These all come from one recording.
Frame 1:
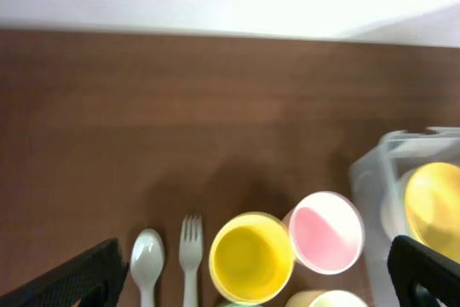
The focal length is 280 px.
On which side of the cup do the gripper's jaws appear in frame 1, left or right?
left
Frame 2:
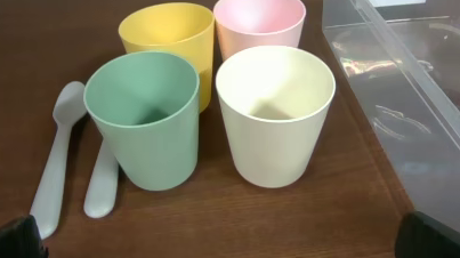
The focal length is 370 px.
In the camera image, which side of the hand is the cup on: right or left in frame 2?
left
